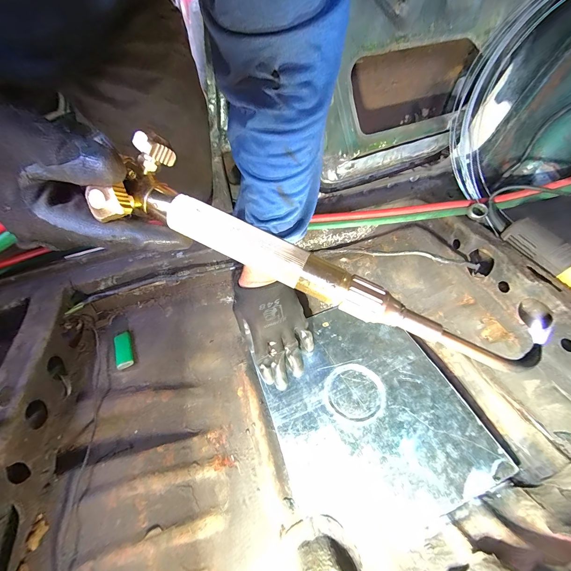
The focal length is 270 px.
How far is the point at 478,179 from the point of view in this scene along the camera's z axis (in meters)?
0.521

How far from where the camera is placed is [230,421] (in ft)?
1.312

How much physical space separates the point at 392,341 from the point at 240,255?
1.209ft

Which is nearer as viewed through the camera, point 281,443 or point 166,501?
point 166,501

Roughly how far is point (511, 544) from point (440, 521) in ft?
0.212

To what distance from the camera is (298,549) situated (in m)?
0.304

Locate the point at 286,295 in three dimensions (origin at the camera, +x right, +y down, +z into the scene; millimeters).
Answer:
(1, 16, 439)

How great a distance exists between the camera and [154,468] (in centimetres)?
32.0

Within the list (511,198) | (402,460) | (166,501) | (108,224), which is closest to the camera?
(108,224)

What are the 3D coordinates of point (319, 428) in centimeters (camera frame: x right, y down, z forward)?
(5.0, 20.9, 39.4)

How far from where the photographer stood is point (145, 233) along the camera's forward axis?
0.187 m

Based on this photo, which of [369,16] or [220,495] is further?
[369,16]

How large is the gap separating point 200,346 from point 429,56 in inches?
30.49

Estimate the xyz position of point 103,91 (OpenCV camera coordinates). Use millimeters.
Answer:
(-258, -275, 380)

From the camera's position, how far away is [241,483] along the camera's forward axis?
0.351 meters

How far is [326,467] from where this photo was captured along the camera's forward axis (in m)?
0.364

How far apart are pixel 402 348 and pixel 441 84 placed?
633mm

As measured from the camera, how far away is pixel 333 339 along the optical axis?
1.585 ft

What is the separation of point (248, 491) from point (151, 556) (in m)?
0.116

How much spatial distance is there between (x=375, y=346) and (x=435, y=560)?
0.853 feet

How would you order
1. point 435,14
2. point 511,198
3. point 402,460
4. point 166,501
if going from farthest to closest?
point 511,198
point 435,14
point 402,460
point 166,501

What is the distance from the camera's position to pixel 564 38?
50.2 cm

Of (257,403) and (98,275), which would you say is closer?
(257,403)
